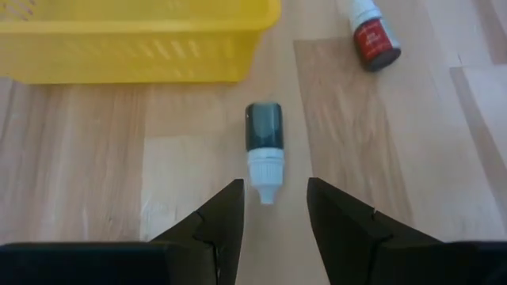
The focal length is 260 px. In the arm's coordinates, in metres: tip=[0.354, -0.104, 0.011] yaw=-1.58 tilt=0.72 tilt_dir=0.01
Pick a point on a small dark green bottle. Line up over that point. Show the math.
Small dark green bottle: at (264, 134)
Where the gripper would land: (277, 195)
Error right in the image ≈ -0.006 m
Error up in the image ≈ 0.027 m
Image right, in the arm's axes = (cos(yaw), sin(yaw)) = (cos(-1.58), sin(-1.58)) = (-0.009, -1.000)
Image up, in the arm's axes = (-sin(yaw), cos(yaw)) = (1.000, -0.009)
Move = error right * image right + error up * image up = -0.006 * (-0.009, -1.000) + 0.027 * (1.000, -0.009) = (0.027, 0.006) m
New position = tip + move = (0.354, -0.104) + (0.027, 0.006) = (0.381, -0.098) m
Distance to move = sqrt(0.027^2 + 0.006^2) = 0.028 m
Lined up to begin with (within 0.02 m)? 0.028 >= 0.02, so no
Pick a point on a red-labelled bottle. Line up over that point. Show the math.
Red-labelled bottle: at (372, 36)
Where the gripper would land: (277, 195)
Error right in the image ≈ 0.054 m
Error up in the image ≈ 0.084 m
Image right, in the arm's axes = (cos(yaw), sin(yaw)) = (cos(-1.58), sin(-1.58)) = (-0.009, -1.000)
Image up, in the arm's axes = (-sin(yaw), cos(yaw)) = (1.000, -0.009)
Move = error right * image right + error up * image up = 0.054 * (-0.009, -1.000) + 0.084 * (1.000, -0.009) = (0.084, -0.055) m
New position = tip + move = (0.354, -0.104) + (0.084, -0.055) = (0.438, -0.159) m
Distance to move = sqrt(0.084^2 + (-0.055)^2) = 0.100 m
Lined up to begin with (within 0.02 m)? 0.100 >= 0.02, so no
